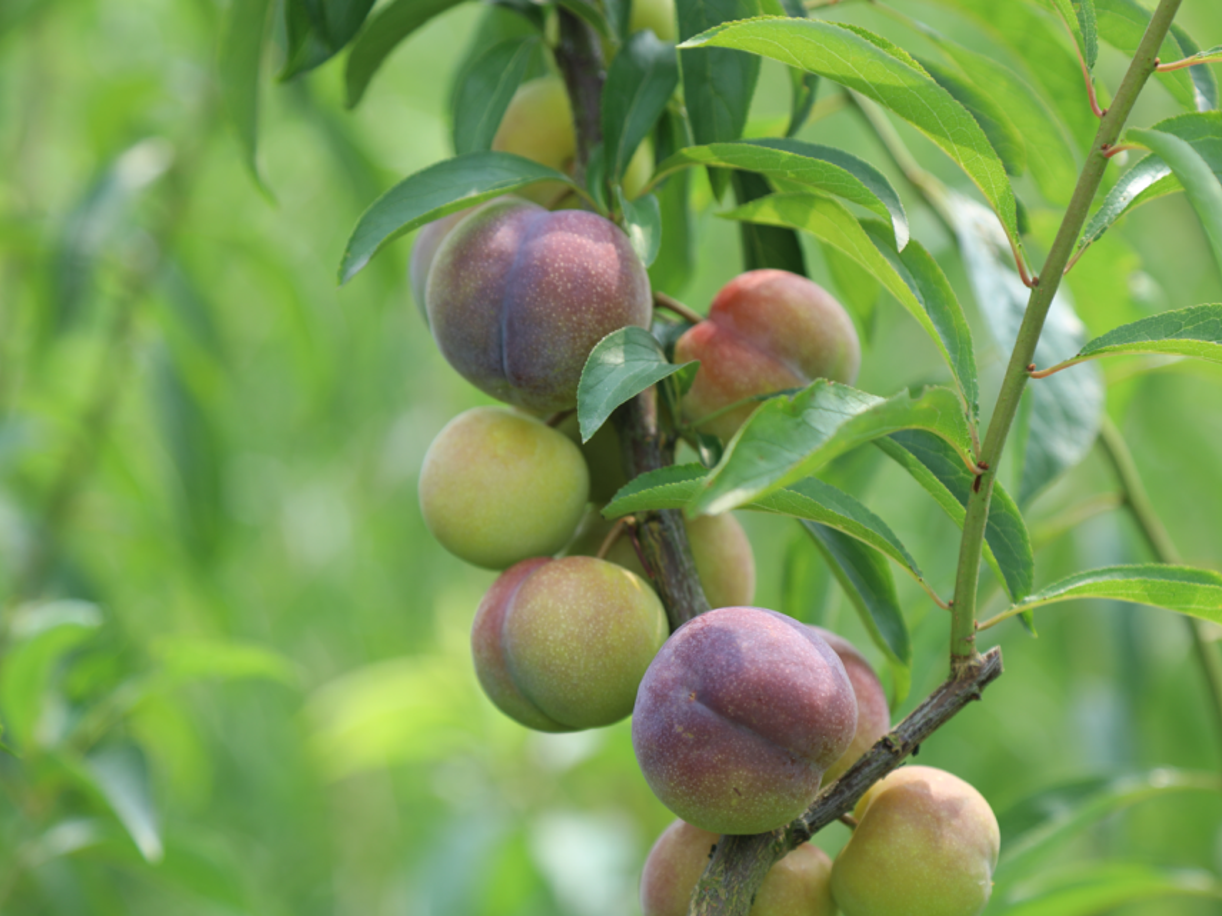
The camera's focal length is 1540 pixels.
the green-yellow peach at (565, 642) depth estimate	12.2 inches
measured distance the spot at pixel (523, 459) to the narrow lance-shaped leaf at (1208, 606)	5.6 inches
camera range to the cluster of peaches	12.3 inches
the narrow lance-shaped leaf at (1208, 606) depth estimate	12.0 inches
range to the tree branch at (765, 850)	11.5 inches
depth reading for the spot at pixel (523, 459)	12.9 inches
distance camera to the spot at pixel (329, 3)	14.5 inches
